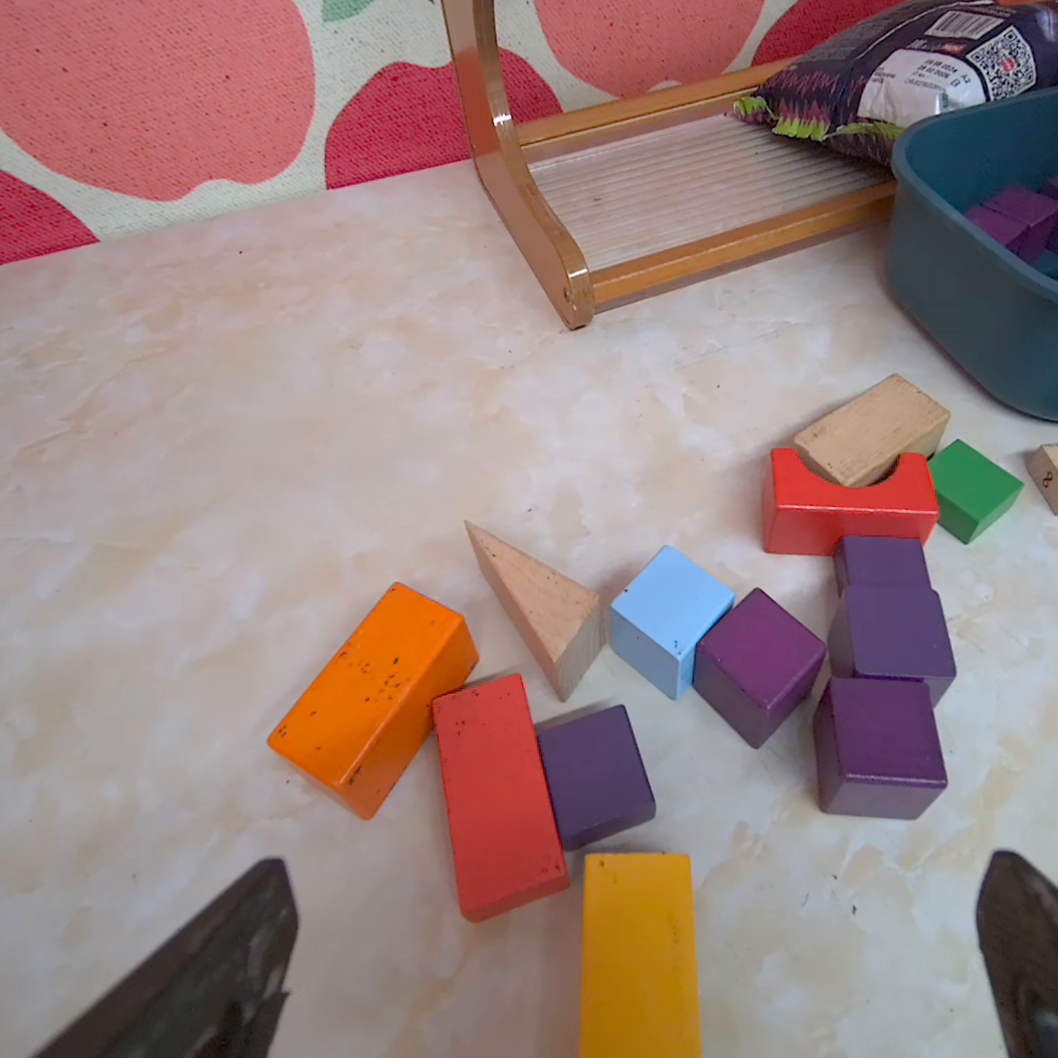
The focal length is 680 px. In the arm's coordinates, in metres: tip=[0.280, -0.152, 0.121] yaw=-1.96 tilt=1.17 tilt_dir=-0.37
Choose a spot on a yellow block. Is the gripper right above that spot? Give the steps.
Yellow block: at (637, 978)
Spot straight below the gripper: (640, 983)
Offset right in the picture ~ -0.001 m
Offset up in the picture ~ 0.002 m
Picture right, in the arm's axes = (cos(yaw), sin(yaw)) = (cos(-1.96), sin(-1.96)) = (-0.379, -0.925)
Picture up, in the arm's axes = (-sin(yaw), cos(yaw)) = (0.925, -0.379)
Move = offset right * picture right + offset up * picture up = -0.001 * (-0.379, -0.925) + 0.002 * (0.925, -0.379) = (0.002, 0.000) m
Goal = tip + move = (0.280, -0.152) + (0.002, 0.000) = (0.282, -0.152) m
Length of the move = sqrt(0.002**2 + 0.000**2) = 0.002 m
Lined up (within 0.02 m)? 0.002 < 0.02, so yes
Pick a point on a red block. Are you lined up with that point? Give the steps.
Red block: at (495, 800)
Spot straight below the gripper: (640, 983)
Offset right in the picture ~ -0.043 m
Offset up in the picture ~ 0.043 m
Picture right, in the arm's axes = (cos(yaw), sin(yaw)) = (cos(-1.96), sin(-1.96)) = (-0.379, -0.925)
Picture up, in the arm's axes = (-sin(yaw), cos(yaw)) = (0.925, -0.379)
Move = offset right * picture right + offset up * picture up = -0.043 * (-0.379, -0.925) + 0.043 * (0.925, -0.379) = (0.056, 0.023) m
Goal = tip + move = (0.280, -0.152) + (0.056, 0.023) = (0.336, -0.129) m
Length of the move = sqrt(0.056**2 + 0.023**2) = 0.061 m
Lined up (within 0.02 m)? 0.061 >= 0.02, so no
